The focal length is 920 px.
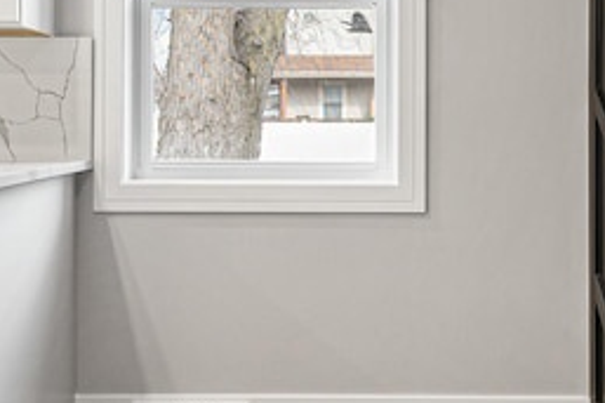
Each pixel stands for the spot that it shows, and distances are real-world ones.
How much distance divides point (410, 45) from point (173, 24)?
85cm

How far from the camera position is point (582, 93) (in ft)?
9.84

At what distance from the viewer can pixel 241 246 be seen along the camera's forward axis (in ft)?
10.2

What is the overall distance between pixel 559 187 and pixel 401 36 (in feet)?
2.38

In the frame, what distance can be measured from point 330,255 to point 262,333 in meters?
0.34

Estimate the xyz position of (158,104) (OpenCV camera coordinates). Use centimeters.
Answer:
(-50, -34, 324)

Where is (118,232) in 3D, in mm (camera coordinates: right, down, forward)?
(-608, 97, 3099)

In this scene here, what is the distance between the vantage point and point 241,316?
3107mm

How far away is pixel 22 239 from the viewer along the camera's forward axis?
252cm

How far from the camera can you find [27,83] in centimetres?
301

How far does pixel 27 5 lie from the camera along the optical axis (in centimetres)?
275

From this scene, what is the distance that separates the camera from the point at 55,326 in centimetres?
286

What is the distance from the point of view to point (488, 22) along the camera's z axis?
3.00 meters

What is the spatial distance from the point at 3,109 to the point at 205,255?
2.65ft

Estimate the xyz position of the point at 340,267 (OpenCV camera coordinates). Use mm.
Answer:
(128, 216, 3091)

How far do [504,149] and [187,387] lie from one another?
1318mm

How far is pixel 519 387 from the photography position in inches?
122

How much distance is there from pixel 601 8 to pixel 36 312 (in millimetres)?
1939
